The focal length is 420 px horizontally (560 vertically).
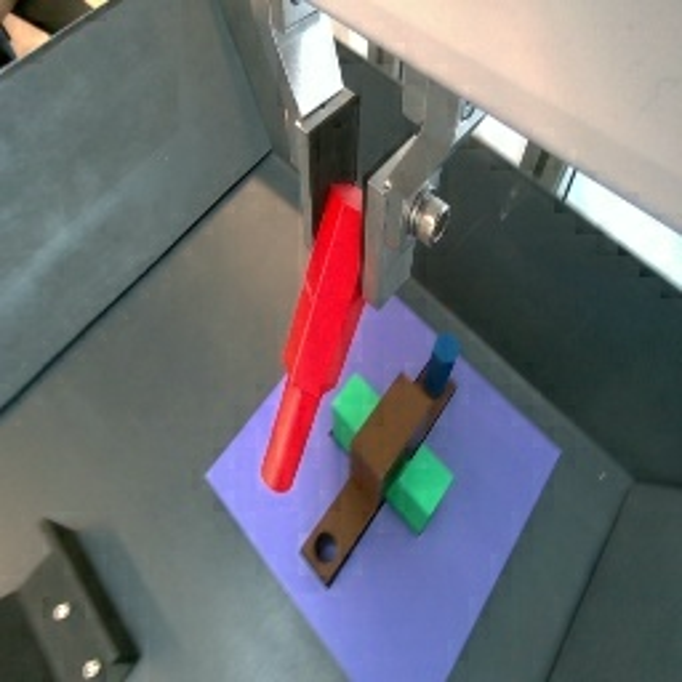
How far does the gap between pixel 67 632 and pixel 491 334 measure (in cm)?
47.8

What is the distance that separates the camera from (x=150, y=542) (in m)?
0.407

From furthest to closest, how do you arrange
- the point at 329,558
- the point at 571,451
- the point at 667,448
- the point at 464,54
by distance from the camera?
the point at 571,451 > the point at 667,448 > the point at 329,558 > the point at 464,54

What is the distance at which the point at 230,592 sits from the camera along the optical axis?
38.8 cm

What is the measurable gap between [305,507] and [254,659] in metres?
0.114

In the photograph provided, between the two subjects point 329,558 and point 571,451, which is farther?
point 571,451

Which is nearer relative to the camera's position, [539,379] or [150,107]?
[539,379]

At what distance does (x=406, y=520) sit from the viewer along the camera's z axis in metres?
0.354

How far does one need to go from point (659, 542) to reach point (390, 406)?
270 mm

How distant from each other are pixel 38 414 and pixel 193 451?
0.183m

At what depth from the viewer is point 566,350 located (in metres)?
0.416

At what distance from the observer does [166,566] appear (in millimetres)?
398

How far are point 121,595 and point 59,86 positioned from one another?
422 mm

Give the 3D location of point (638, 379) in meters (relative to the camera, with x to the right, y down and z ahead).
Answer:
(0.280, 0.027, 0.378)

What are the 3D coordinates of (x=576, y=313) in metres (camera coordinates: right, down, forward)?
(0.233, -0.020, 0.394)

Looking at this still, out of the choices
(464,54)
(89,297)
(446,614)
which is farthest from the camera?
(89,297)

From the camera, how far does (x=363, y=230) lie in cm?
13.9

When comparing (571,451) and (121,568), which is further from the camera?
(571,451)

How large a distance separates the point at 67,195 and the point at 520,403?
543 millimetres

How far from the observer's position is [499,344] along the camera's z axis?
18.47 inches

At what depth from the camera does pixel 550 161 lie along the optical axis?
15.95 inches

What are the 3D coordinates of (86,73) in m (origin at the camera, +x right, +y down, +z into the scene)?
(-0.289, -0.235, 0.482)

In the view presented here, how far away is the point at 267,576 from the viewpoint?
39.3cm
